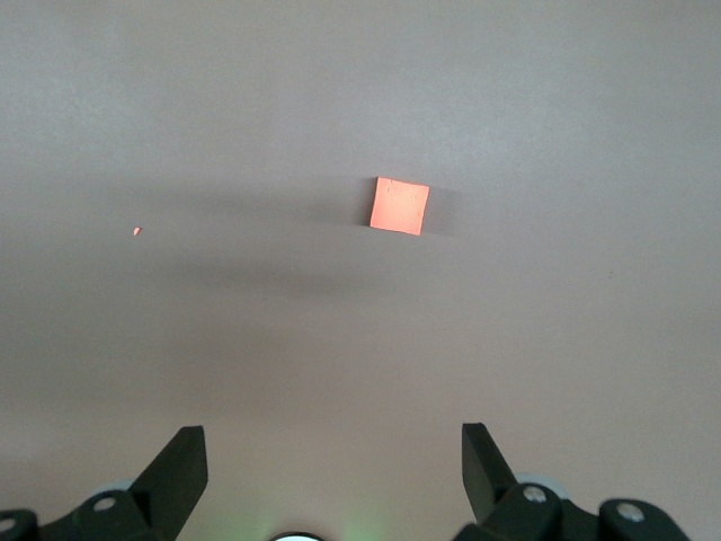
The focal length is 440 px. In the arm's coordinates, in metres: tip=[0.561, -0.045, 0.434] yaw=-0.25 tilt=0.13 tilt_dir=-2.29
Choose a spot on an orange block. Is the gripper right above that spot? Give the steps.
Orange block: pixel (399, 207)
Where the gripper would land: (371, 240)
Error right in the picture ≈ 0.037 m
Error up in the picture ≈ 0.050 m
Picture right, in the arm's axes = (cos(yaw), sin(yaw)) = (cos(-0.25), sin(-0.25)) = (0.969, -0.247)
Picture up, in the arm's axes = (-sin(yaw), cos(yaw)) = (0.247, 0.969)
Move = error right × picture right + error up × picture up = 0.037 × (0.969, -0.247) + 0.050 × (0.247, 0.969) = (0.048, 0.039) m
Target = tip + move = (0.561, -0.045) + (0.048, 0.039) = (0.609, -0.006) m
Length of the move = √(0.048² + 0.039²) = 0.062 m
Lined up (within 0.02 m)? 0.062 ≥ 0.02, so no
